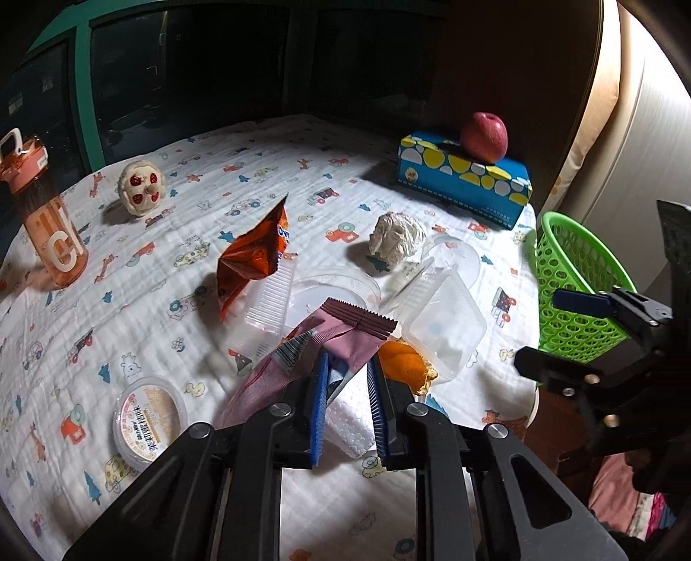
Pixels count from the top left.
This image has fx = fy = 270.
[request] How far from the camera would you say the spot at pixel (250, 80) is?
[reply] Roughly 52.1 cm
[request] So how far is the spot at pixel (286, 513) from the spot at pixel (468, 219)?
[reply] Roughly 42.7 cm
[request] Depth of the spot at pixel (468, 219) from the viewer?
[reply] Roughly 37.2 cm
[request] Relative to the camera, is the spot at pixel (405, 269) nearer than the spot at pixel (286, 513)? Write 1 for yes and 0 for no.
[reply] 0
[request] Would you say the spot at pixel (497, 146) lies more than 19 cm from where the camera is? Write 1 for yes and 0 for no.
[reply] 1
